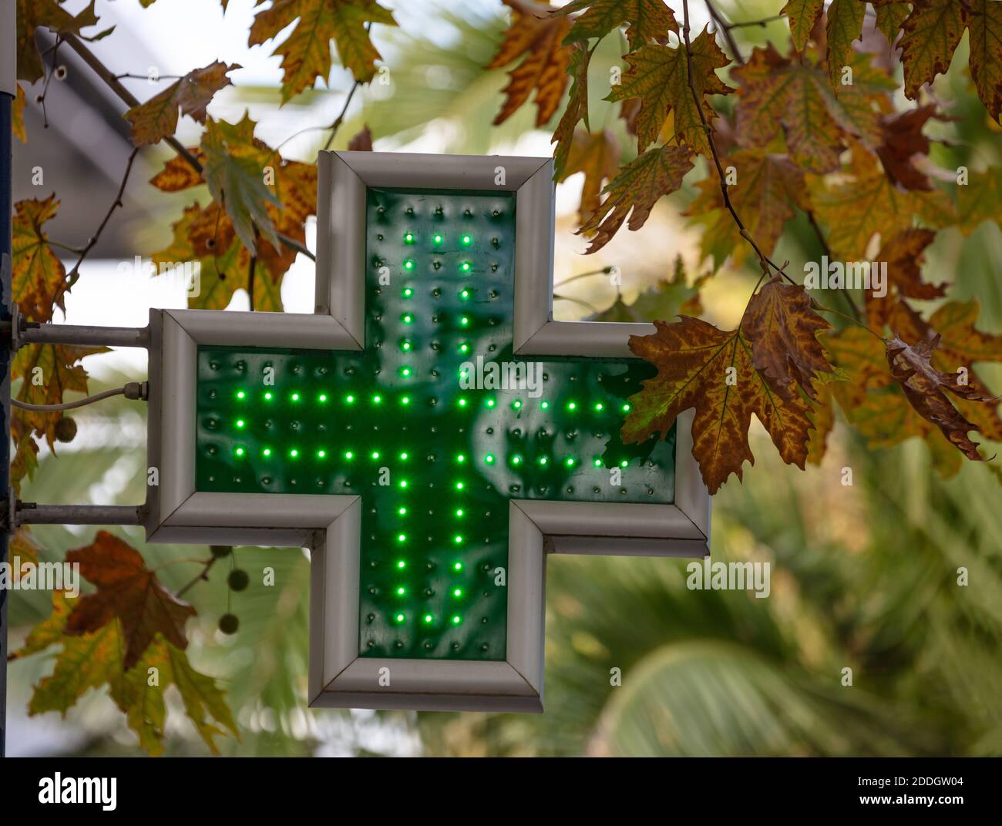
Determine the physical width of the white plastic frame of sign at pixel (346, 512). [metres]
=> 0.63
Need the white electrical cable at pixel (81, 401)'s length. [metres]
=> 0.13
Depth estimate for the white plastic frame of sign at pixel (346, 512), please. [metres]
=> 1.55
Who's farther from the camera here, the white electrical cable at pixel (81, 401) or the thin twig at pixel (169, 140)?
=> thin twig
Length of the straight line joining the thin twig at pixel (169, 140) and the white plastic frame of sign at pixel (346, 512) in metres?
=> 0.65
